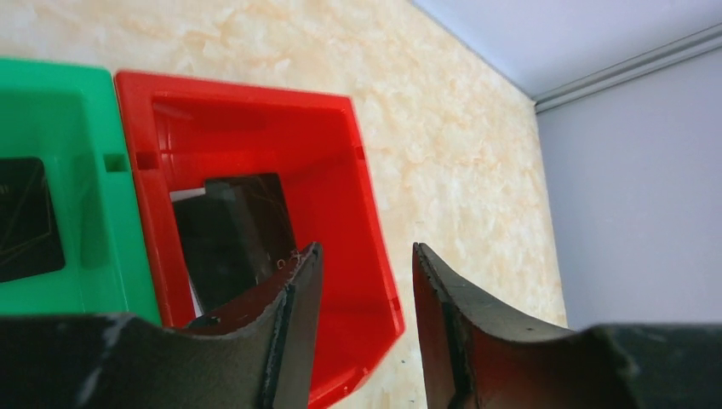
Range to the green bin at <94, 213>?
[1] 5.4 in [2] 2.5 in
1
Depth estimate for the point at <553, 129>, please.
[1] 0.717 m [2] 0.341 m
1
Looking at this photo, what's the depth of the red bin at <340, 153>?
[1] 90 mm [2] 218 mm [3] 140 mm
2
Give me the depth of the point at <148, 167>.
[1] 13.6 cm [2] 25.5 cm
1
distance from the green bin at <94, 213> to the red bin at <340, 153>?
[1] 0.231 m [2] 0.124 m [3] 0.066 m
2
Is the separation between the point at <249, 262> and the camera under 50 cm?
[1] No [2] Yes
2
